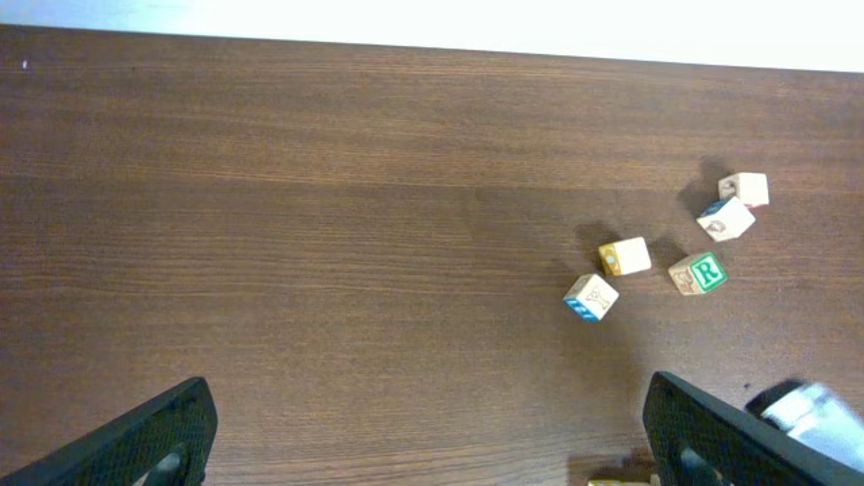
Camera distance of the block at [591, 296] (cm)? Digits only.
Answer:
39.3
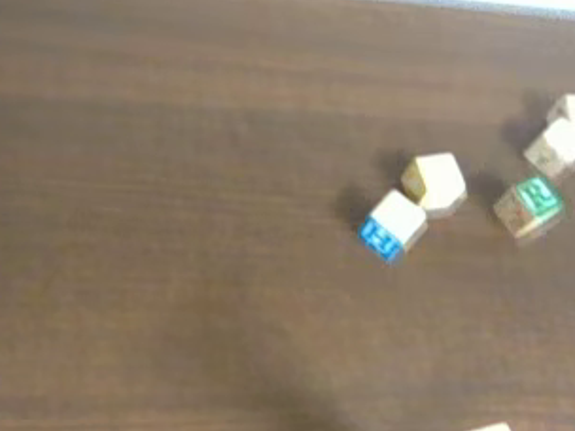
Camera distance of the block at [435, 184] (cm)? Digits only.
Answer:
45.0
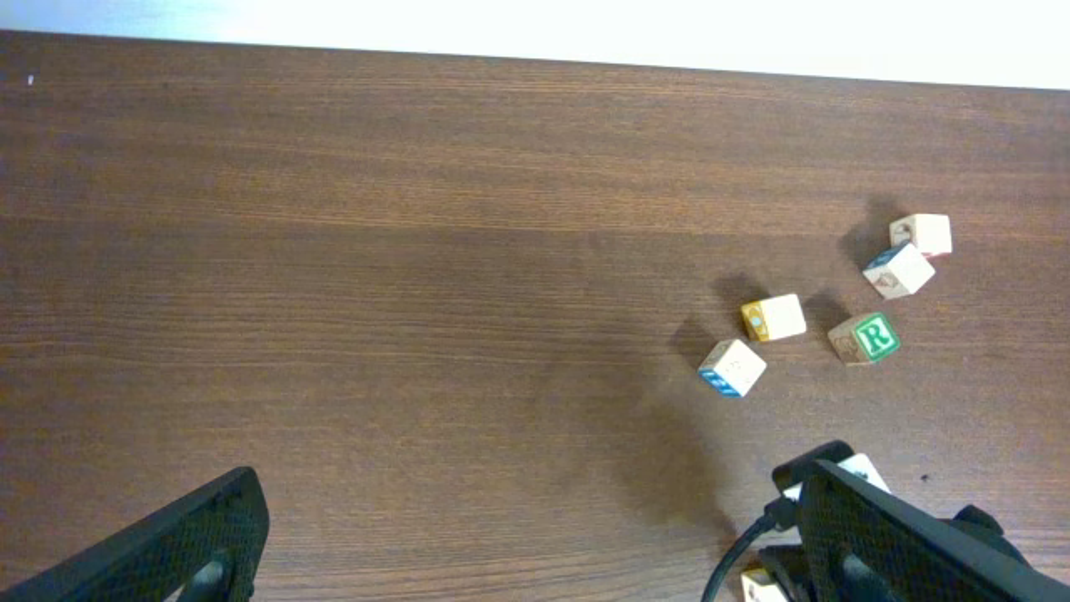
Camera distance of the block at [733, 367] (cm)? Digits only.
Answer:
39.3
